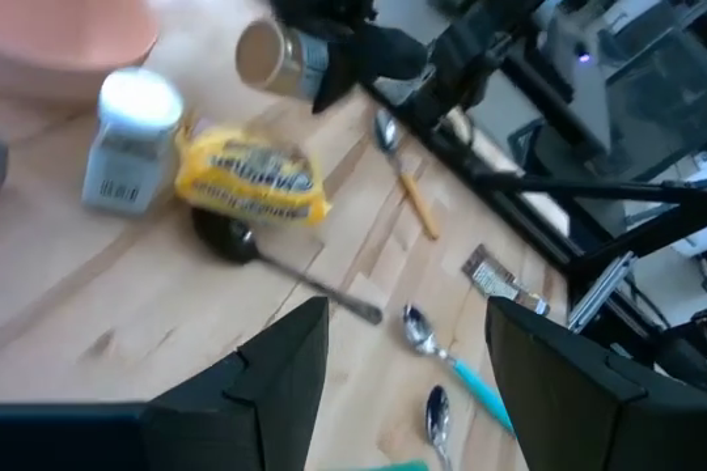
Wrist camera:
Which is closer to the gripper's jaws: the yellow snack packet, or the light blue handle near (x=483, y=393)?
(A) the yellow snack packet
(B) the light blue handle
Answer: (A)
